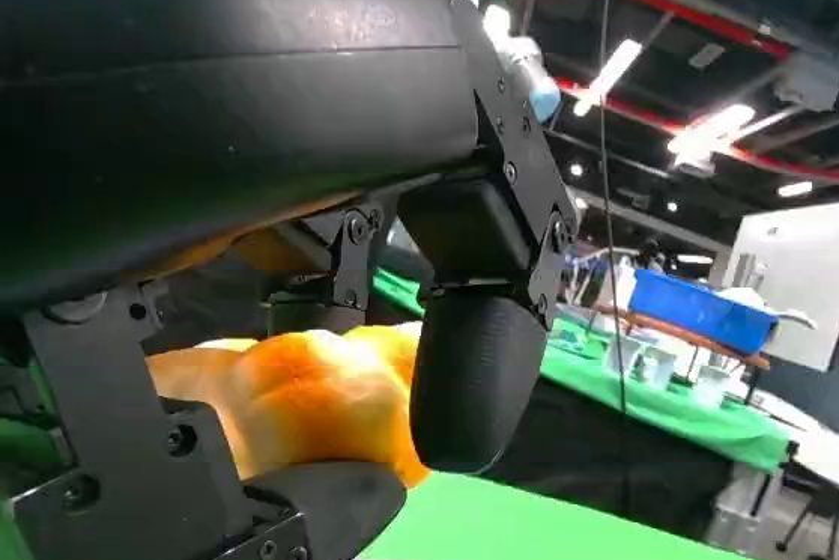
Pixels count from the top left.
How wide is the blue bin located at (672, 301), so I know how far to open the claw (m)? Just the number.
0.074
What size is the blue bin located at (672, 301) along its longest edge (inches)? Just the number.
9.0
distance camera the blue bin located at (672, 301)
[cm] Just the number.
99.7
